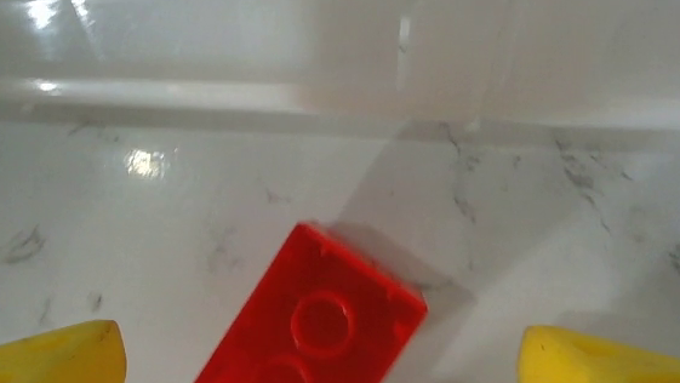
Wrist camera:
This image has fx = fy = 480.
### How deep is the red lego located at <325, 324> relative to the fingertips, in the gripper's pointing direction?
0.7 cm.

